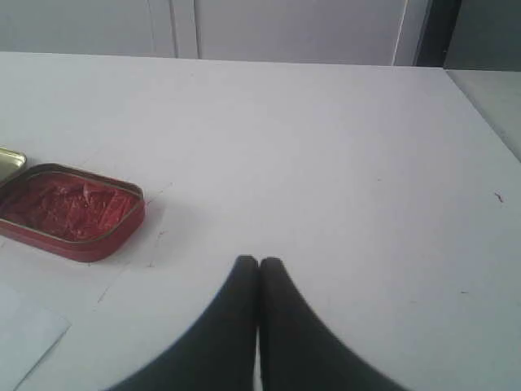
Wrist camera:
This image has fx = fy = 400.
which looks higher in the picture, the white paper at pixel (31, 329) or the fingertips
The fingertips.
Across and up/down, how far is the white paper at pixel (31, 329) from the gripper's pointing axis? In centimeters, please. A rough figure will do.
16 centimeters to the left and 13 centimeters down.
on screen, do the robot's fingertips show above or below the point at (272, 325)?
Above.
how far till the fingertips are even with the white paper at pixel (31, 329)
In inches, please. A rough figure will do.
5 inches.
